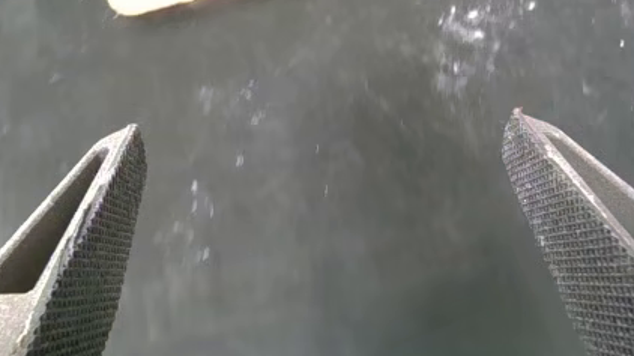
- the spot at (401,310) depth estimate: 34.2 cm.
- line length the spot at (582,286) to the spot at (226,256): 29.0 cm.
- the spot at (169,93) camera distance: 41.0 cm.
